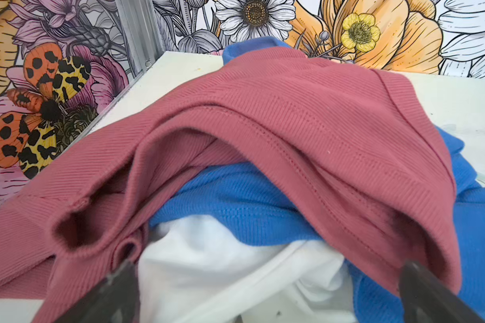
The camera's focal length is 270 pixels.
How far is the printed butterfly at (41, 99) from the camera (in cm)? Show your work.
Real size: about 13.1 cm
Edges: (15, 163), (61, 51)
Size in pixels = sqrt((61 - 15)^2 + (163 - 51)^2) = 121 px
Depth = focal length * real size / size in pixels = 270 * 13.1 / 121 = 29.2 cm
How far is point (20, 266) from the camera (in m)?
0.16
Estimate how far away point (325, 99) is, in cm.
13.9
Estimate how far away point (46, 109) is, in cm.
31.3
